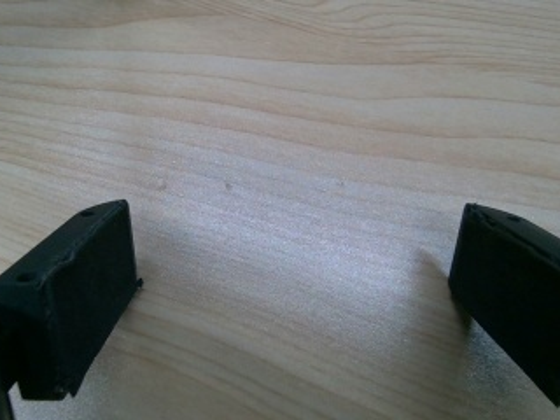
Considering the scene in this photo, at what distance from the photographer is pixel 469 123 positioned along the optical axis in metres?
0.127

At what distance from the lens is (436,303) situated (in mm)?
100

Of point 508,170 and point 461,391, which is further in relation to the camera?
point 508,170

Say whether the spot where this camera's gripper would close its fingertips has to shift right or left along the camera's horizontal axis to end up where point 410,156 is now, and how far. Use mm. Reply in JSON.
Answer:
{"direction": "right", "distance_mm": 38}

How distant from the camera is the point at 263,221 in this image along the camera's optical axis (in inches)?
4.24

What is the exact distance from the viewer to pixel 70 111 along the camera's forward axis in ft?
0.400

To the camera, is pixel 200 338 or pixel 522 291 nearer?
pixel 522 291

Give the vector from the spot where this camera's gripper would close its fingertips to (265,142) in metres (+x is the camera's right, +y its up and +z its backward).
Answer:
(-0.008, 0.028, -0.007)

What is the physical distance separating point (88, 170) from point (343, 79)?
89 mm

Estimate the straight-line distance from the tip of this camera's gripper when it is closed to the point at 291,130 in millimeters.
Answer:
34

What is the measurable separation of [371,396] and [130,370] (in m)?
0.057

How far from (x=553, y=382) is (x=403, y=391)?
32 mm

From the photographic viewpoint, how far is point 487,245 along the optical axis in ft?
0.261

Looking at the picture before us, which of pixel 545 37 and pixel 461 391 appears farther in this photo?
pixel 545 37

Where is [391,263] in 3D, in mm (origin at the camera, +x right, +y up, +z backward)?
(30, -14, -104)

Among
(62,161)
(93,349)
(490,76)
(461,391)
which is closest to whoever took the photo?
(93,349)

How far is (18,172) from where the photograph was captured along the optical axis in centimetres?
11.1

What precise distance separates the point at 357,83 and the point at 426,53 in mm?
31

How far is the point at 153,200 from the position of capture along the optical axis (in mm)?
109

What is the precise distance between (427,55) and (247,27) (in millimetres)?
67

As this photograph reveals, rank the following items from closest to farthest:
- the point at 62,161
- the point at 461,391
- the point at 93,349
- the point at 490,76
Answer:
the point at 93,349, the point at 461,391, the point at 62,161, the point at 490,76

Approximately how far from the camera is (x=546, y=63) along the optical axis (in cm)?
14.2

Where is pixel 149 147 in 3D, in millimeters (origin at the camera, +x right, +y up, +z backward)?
(-41, 19, -117)

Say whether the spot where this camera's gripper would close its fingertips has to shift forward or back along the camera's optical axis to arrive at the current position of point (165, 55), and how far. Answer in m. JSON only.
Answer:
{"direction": "forward", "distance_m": 0.022}

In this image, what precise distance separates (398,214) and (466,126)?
4.2 cm

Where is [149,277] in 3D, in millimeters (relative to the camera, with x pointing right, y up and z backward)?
(-34, -18, -99)

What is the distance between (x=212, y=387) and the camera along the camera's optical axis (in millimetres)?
88
